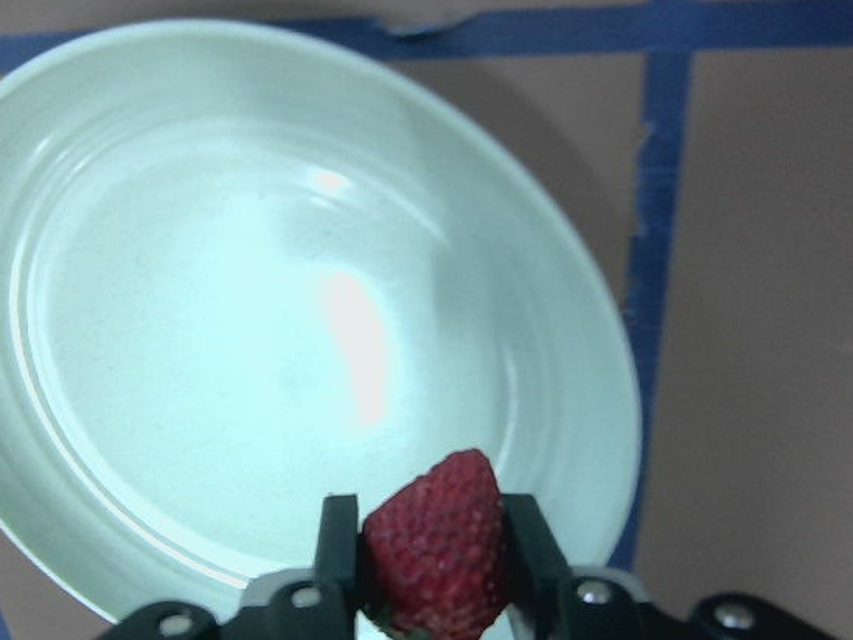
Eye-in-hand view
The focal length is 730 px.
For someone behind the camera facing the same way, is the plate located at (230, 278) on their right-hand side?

No

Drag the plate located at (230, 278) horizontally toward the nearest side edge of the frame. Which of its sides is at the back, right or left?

Right

